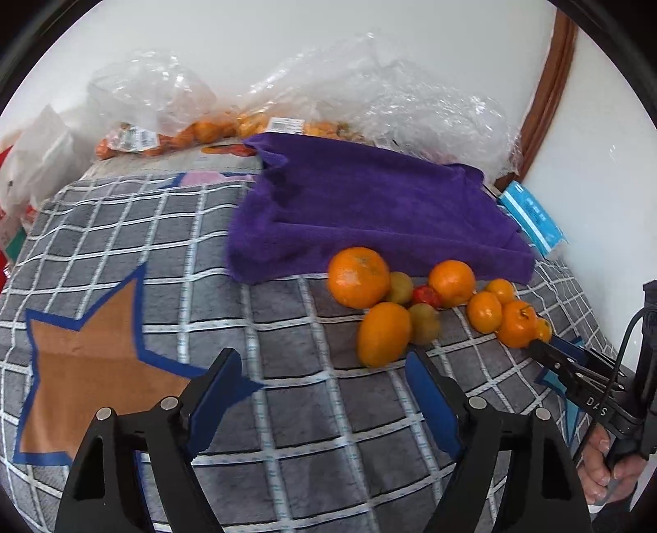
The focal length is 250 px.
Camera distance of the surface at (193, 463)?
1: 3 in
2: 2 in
1
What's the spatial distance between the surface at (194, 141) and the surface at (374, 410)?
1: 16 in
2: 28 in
1
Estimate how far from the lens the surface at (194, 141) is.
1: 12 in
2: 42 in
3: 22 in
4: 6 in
1
